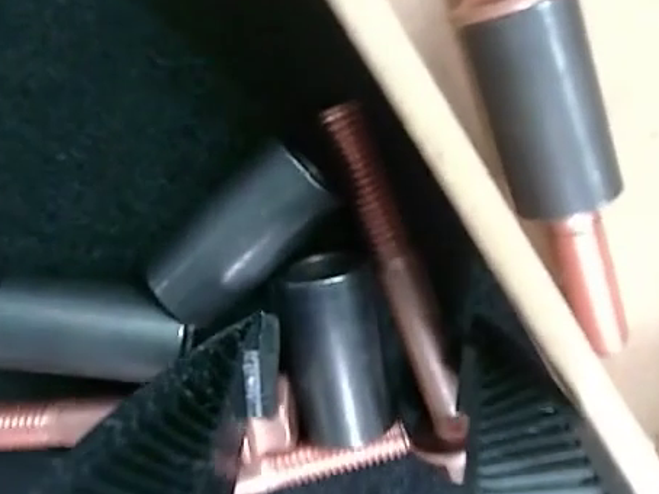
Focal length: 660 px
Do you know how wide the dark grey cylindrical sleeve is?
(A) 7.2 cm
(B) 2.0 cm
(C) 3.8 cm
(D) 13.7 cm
(B)
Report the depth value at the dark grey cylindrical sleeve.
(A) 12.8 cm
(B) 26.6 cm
(A)
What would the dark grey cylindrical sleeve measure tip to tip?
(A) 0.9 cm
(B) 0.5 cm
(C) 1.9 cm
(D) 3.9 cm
(D)
